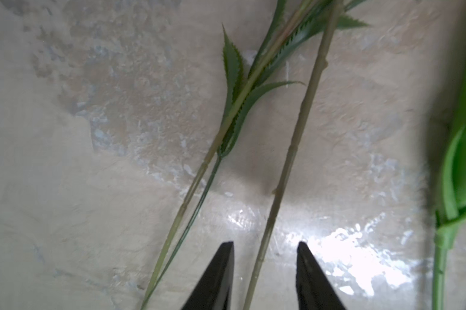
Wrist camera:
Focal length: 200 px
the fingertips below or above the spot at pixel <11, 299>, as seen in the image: above
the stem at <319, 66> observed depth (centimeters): 9.9
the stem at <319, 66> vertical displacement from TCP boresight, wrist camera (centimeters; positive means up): +7.3
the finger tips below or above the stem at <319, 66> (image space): below
